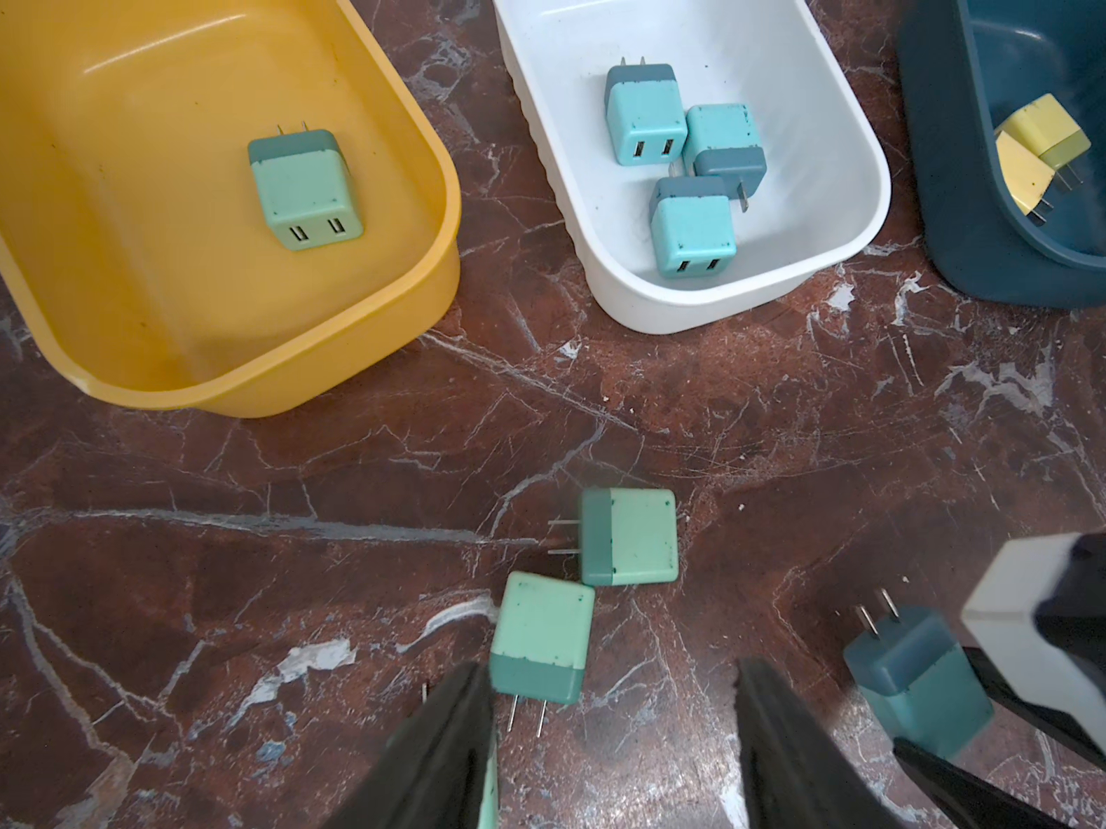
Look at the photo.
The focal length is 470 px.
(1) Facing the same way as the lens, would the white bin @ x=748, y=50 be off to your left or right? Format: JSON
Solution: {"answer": "right"}
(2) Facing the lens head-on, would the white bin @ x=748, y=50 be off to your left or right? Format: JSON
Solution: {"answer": "left"}
